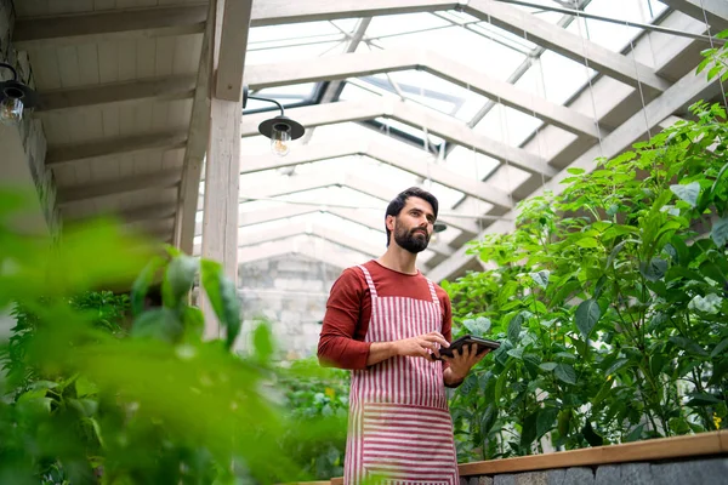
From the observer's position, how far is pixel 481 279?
338 cm

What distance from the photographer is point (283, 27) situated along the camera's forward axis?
22.5ft

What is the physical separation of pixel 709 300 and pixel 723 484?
2.40 ft

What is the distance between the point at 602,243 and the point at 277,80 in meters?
4.87

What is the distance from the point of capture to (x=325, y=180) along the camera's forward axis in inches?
399

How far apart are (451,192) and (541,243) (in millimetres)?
6923

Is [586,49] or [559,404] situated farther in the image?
[586,49]

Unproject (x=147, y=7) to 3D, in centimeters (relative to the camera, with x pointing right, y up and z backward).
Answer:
(-145, 158, -469)

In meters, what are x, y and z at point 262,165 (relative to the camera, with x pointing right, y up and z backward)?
(-1.25, 0.95, -8.59)

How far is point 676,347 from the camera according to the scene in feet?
6.09

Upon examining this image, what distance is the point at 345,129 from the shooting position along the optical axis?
9.42 meters

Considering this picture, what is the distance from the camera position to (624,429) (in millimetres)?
2404

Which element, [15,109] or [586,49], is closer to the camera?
[15,109]

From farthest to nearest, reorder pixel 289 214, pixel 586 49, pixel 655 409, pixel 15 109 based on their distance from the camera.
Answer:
pixel 289 214 > pixel 586 49 > pixel 15 109 > pixel 655 409

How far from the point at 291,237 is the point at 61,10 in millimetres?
8290

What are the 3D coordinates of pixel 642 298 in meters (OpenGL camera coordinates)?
(0.76, -0.15, -1.91)

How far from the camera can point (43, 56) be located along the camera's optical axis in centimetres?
492

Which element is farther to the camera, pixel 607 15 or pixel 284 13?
pixel 607 15

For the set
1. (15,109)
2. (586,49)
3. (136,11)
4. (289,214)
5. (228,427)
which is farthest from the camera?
(289,214)

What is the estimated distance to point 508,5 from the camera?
594 centimetres

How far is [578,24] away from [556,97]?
1.14m

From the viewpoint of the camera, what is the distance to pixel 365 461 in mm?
1700

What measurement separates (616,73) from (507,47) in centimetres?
146
